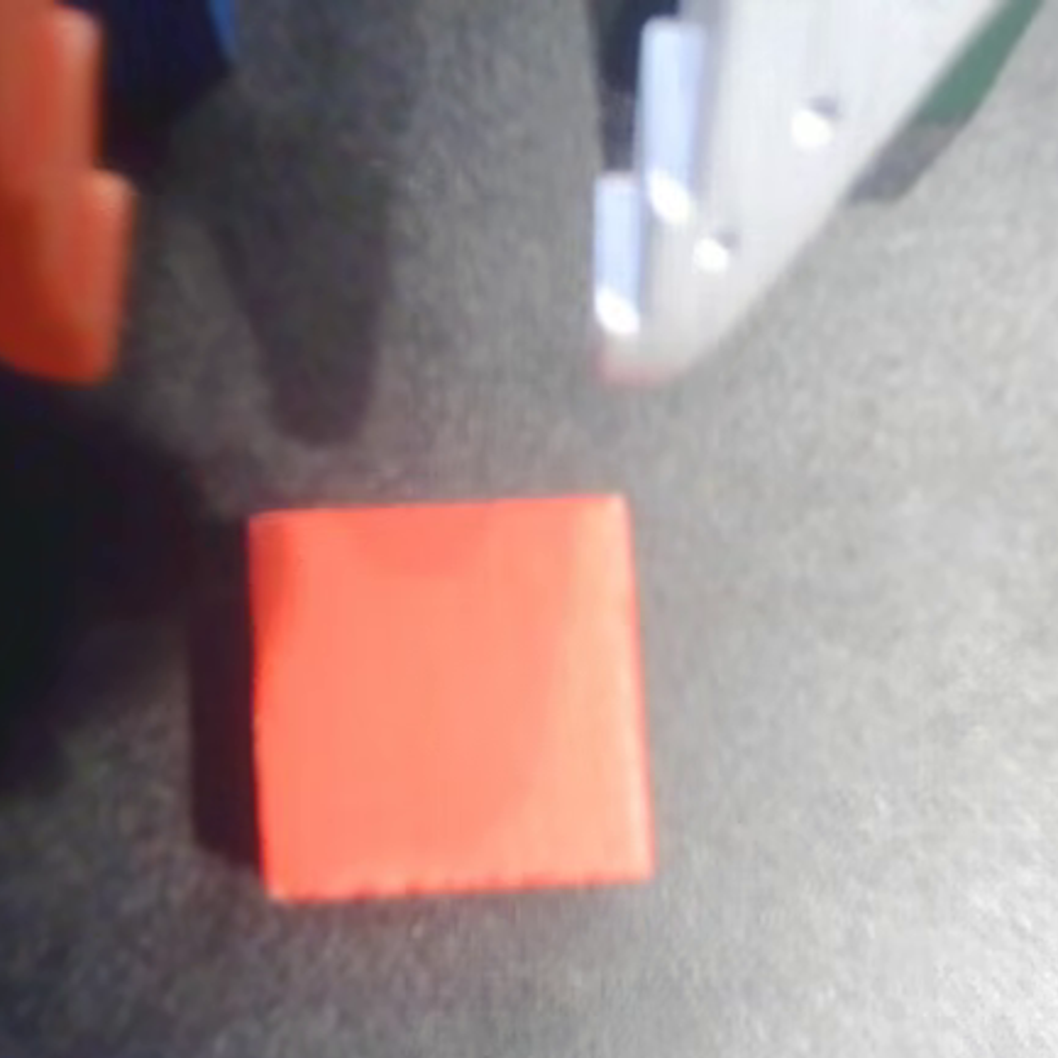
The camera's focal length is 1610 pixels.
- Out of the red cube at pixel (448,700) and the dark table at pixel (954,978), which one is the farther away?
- the dark table
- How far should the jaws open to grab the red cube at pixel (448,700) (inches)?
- approximately 1.2 inches
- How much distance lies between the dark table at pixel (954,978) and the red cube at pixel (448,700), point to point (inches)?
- approximately 2.5 inches
